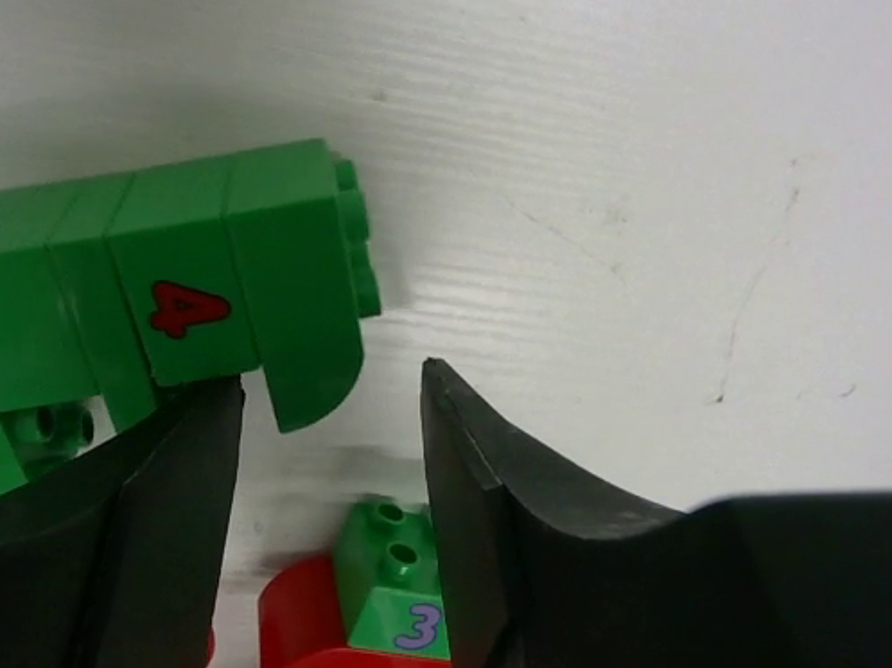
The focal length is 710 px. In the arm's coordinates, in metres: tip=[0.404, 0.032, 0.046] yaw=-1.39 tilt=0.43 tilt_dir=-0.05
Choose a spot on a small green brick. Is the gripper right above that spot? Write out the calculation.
Small green brick: pixel (384, 548)
Where the gripper would land: (330, 377)
Offset right in the image: about 0.012 m
Offset up in the image: about -0.051 m
Image right, in the arm's axes = (cos(yaw), sin(yaw)) = (cos(-1.39), sin(-1.39)) = (0.180, -0.984)
Image up, in the arm's axes = (-sin(yaw), cos(yaw)) = (0.984, 0.180)
Move = offset right * image right + offset up * image up = 0.012 * (0.180, -0.984) + (-0.051) * (0.984, 0.180) = (-0.048, -0.021) m
New position = tip + move = (0.404, 0.032) + (-0.048, -0.021) = (0.356, 0.011) m
Distance to move = sqrt((-0.048)^2 + (-0.021)^2) = 0.052 m
Lined up (within 0.02 m)? 0.052 >= 0.02, so no
